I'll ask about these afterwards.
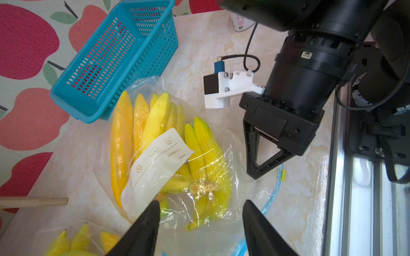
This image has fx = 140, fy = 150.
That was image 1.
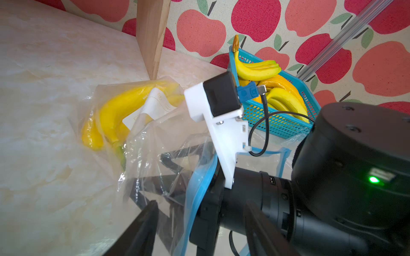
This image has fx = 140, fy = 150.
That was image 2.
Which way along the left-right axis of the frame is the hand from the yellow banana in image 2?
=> Left
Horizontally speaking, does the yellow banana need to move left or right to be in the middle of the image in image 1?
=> Right
